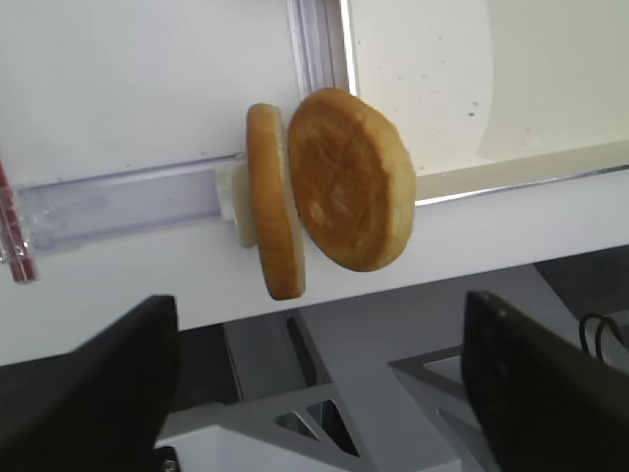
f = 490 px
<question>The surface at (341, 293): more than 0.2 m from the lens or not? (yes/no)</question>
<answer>yes</answer>
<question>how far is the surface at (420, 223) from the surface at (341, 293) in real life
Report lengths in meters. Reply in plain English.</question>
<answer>Just about 0.065 m.</answer>
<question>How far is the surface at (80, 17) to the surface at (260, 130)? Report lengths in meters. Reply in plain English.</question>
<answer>About 0.121 m apart.</answer>
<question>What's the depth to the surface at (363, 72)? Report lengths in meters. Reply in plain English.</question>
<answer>Close to 0.266 m.</answer>
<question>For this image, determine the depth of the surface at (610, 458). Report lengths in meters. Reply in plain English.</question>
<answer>Close to 0.065 m.</answer>
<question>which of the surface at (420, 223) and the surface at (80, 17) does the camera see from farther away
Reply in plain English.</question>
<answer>Farther: the surface at (420, 223)</answer>
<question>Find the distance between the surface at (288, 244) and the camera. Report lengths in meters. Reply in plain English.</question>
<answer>That's 0.188 m.</answer>
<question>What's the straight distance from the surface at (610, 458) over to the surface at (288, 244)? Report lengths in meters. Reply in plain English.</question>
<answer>~0.135 m</answer>
